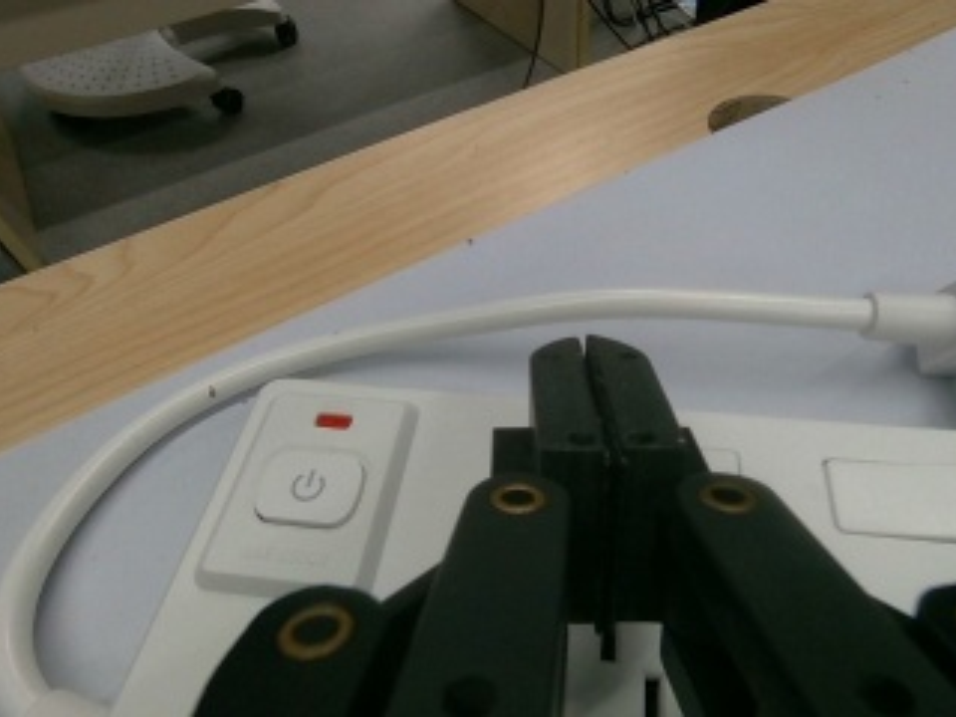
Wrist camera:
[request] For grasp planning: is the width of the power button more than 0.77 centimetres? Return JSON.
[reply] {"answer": true}
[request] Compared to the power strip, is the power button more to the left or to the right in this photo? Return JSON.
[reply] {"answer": "left"}
